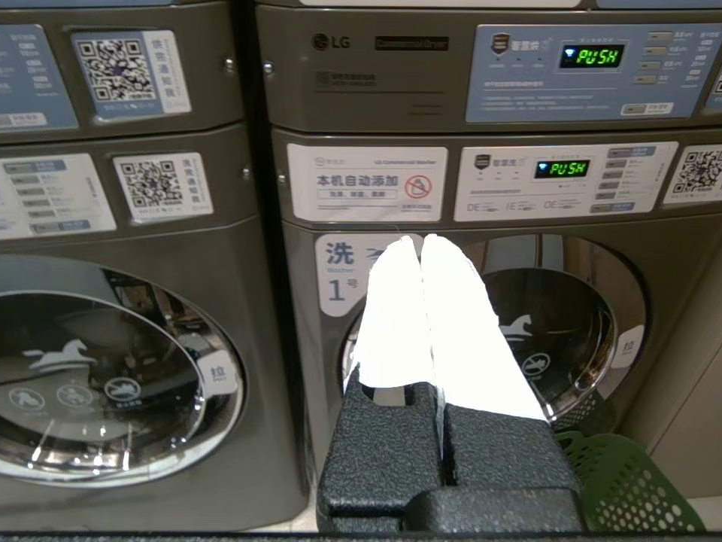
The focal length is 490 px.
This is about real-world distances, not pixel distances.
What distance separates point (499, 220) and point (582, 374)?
421 mm

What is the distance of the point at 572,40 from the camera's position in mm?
503

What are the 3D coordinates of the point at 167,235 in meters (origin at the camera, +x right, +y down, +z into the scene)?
(-0.254, -0.046, 0.649)

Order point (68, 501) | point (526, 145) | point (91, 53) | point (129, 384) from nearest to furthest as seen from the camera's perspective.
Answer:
point (91, 53) → point (526, 145) → point (129, 384) → point (68, 501)

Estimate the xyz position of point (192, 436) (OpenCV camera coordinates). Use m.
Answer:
(-0.311, 0.307, 0.911)

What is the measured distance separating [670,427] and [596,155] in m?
0.714

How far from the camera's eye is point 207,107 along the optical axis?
560 mm

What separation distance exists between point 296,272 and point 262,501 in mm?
657

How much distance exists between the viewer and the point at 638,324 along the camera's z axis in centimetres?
81.4

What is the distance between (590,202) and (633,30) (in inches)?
8.36

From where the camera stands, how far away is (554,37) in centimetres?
50.0

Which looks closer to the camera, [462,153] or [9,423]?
[462,153]

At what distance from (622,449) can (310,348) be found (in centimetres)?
72.0

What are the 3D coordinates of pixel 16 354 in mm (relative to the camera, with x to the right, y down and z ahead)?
(-522, 126, 750)

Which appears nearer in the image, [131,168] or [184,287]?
[131,168]

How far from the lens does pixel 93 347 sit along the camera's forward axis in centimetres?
76.2

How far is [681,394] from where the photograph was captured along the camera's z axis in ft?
3.067

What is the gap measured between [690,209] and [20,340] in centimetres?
99.1

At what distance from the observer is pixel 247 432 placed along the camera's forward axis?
0.937 meters

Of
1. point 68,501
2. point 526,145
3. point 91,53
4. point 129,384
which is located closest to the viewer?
point 91,53

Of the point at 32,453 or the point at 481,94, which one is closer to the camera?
the point at 481,94

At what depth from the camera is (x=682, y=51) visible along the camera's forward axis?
0.521 m

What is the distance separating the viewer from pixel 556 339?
2.711 feet
